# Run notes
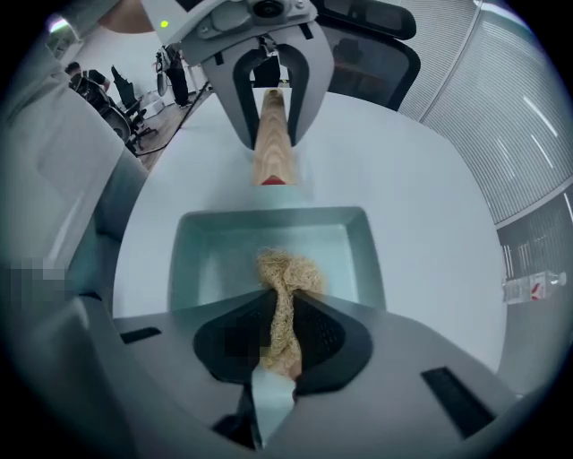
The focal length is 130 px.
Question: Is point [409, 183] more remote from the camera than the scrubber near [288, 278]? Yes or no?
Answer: yes

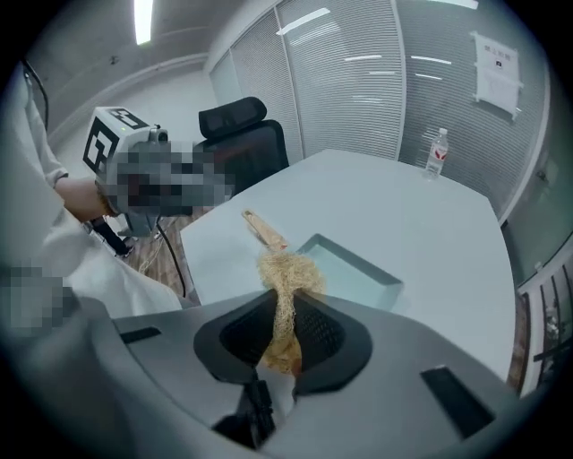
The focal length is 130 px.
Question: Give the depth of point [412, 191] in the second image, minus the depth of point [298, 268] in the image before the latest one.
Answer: 22.6 cm

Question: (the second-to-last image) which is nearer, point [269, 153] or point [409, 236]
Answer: point [269, 153]

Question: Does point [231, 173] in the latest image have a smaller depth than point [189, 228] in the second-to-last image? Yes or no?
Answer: no

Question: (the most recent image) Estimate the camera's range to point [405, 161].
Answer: 81.3 cm

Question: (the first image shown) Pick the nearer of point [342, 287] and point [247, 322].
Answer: point [247, 322]

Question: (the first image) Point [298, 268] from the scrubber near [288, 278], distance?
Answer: 1.2 cm

